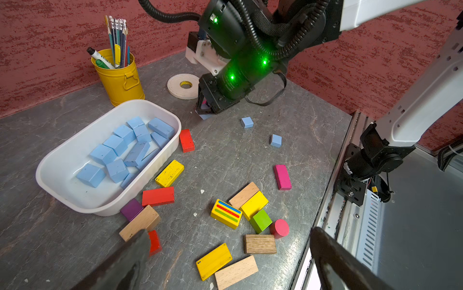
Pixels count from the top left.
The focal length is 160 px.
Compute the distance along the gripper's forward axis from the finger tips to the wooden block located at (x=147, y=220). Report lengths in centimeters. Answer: 14.0 cm
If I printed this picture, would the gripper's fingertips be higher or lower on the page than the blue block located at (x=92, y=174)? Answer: lower
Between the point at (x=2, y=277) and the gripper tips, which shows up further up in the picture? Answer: the gripper tips
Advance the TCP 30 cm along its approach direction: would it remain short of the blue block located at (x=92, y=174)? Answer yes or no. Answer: no
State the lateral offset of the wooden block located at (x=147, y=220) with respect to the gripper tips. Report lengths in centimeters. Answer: left: 14.8 cm
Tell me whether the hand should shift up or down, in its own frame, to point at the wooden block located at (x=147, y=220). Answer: down
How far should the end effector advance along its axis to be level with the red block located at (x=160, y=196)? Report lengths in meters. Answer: 0.188 m
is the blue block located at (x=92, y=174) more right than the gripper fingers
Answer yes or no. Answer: no
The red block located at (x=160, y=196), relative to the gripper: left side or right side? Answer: left
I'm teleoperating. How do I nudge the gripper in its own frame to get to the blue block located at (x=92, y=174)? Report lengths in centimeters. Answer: left: 27.0 cm, then down: 10.7 cm, then forward: 19.7 cm
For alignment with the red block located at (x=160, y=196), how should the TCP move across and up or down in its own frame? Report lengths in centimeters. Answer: left: 14.2 cm, then down: 15.3 cm
